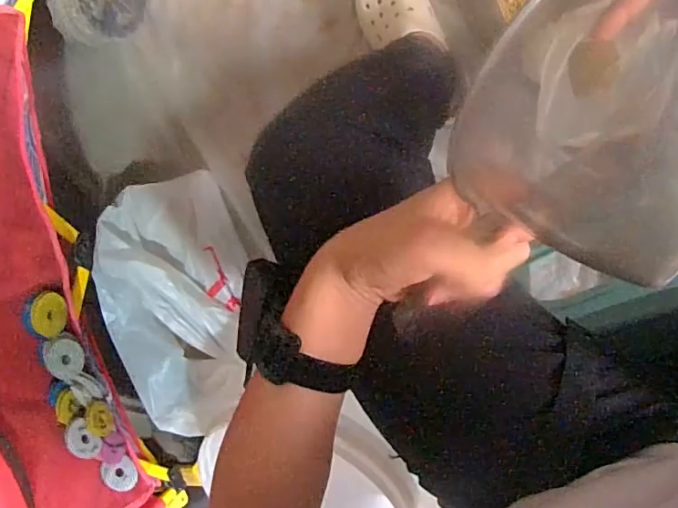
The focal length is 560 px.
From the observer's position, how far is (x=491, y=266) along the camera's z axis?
0.295 metres

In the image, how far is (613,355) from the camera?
400mm

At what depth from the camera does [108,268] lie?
869mm

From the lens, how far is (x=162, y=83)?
935 mm

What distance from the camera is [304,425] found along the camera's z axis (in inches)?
13.41

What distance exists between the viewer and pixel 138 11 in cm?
92.2

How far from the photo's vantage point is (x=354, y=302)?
0.333 metres

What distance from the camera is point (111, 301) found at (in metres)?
0.948
